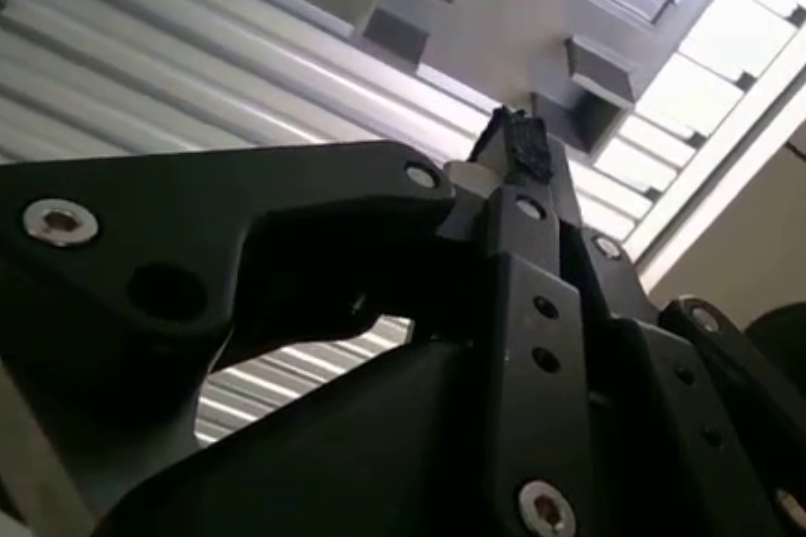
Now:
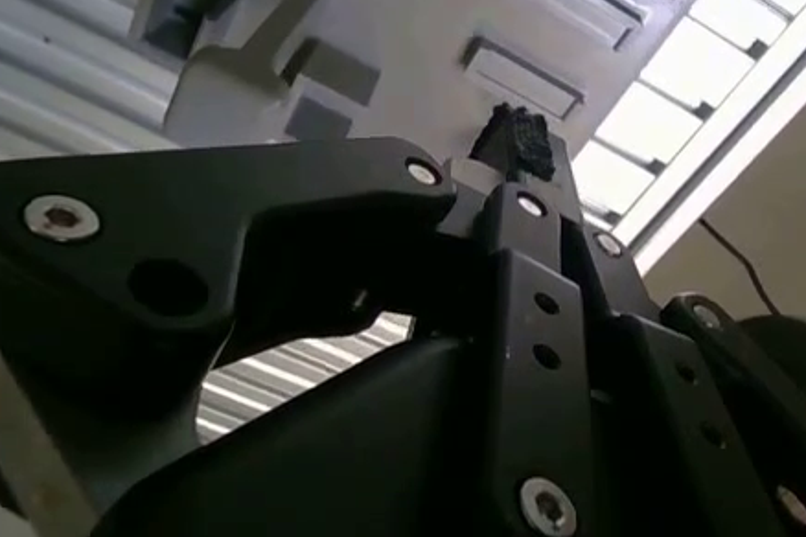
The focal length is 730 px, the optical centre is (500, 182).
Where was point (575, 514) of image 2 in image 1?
on the gripper
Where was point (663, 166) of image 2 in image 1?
[753, 80]
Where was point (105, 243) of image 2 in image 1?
on the gripper
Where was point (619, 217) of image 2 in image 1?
[704, 140]
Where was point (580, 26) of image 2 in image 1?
out of view
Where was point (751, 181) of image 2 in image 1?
[791, 162]
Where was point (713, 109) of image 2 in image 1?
out of view
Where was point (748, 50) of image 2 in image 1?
out of view
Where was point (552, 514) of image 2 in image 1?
on the gripper
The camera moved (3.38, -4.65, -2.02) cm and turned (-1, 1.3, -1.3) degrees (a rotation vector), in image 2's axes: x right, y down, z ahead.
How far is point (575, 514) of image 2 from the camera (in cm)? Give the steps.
In image 1: it moves with the camera, so can't triangulate
Depth by eye: about 6.4 cm
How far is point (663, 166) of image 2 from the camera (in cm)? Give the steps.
In image 1: (753, 80)
Lens distortion: small
Without the rotation = (753, 80) rotated by (1, -1.3, 1.3) degrees = (738, 73)
Disparity in y = 73 - 166 = -93 px
Pixels from centre = 73 - 182 = -109 px
Depth = (focal length * move down - pixels from centre * move ahead) / disparity = (730 * (-4.65) - (-109) * (-2.02)) / (-93) = (-3394.5 - 220.18) / (-93) = -3614.68 / (-93) = 38.9 cm
